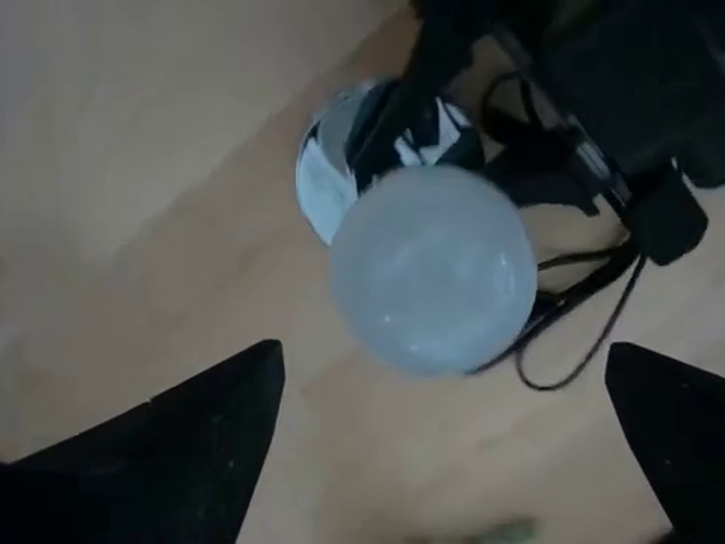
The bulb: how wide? 59 millimeters
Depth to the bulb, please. 130 millimeters
